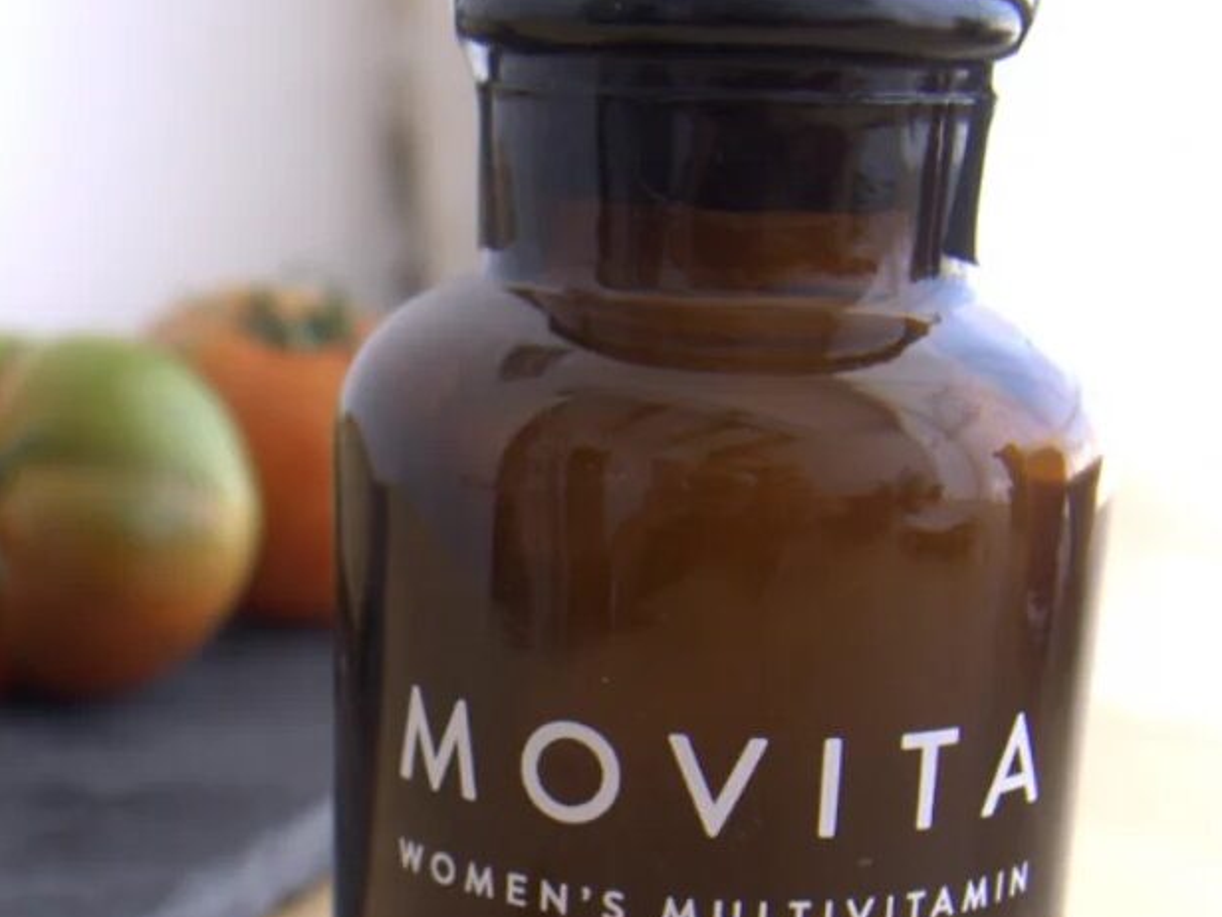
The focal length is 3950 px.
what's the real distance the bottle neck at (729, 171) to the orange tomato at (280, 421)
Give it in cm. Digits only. 22.7
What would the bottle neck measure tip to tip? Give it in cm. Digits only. 3.4
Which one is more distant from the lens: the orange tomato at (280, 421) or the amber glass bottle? orange tomato
